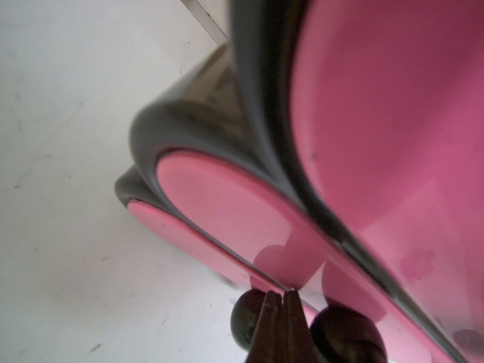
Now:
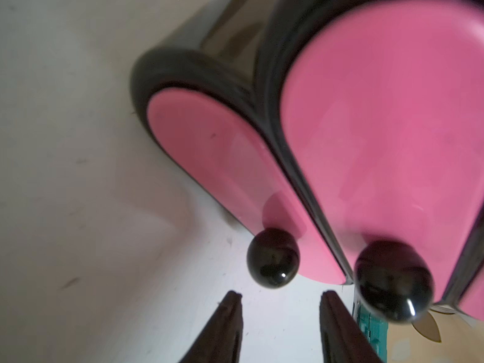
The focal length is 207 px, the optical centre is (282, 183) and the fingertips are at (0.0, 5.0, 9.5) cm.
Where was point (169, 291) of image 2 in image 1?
[172, 353]
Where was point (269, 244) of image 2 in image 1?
[249, 306]
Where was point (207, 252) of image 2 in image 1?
[208, 314]
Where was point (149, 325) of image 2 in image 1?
out of view
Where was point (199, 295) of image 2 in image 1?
[203, 356]
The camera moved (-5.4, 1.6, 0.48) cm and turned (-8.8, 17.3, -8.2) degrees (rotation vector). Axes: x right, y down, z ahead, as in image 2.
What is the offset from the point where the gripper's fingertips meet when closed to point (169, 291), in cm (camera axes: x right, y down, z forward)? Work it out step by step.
In image 1: (172, 353)
Lens distortion: small
Without the rotation = (172, 353) rotated by (8.8, -17.3, 8.2) degrees = (67, 316)
Shift in x = 67 − 169 = -102 px
Pixels from centre = 67 − 282 = -215 px
Depth = (focal length × move right − pixels from centre × move ahead) / shift = (207 × (-5.4) − (-215) × 0.48) / (-102) = (-1117.8 − (-103.2)) / (-102) = -1014.6 / (-102) = 9.9 cm
Right of the camera ≈ -5.4 cm
Down from the camera ≈ 4.9 cm
From the fingertips = (right, down, depth) − fingertips = (-5.4, 4.9, 9.9) − (0.0, 5.0, 9.5) = (-5.4, -0.1, 0.4) cm
Between the fingers? no
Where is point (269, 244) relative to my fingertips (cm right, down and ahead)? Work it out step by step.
In image 1: (249, 306)
Lens distortion: small
Without the rotation = (249, 306) rotated by (8.8, -17.3, 8.2) degrees = (169, 266)
Shift in x = 169 − 269 = -100 px
Pixels from centre = 169 − 282 = -113 px
Depth = (focal length × move right − pixels from centre × move ahead) / shift = (207 × (-5.4) − (-113) × 0.48) / (-100) = (-1117.8 − (-54.24)) / (-100) = -1063.56 / (-100) = 10.6 cm
Right of the camera ≈ -0.7 cm
Down from the camera ≈ 3.0 cm
From the fingertips = (right, down, depth) − fingertips = (-0.7, 3.0, 10.6) − (0.0, 5.0, 9.5) = (-0.7, -2.0, 1.1) cm
Between the fingers? no
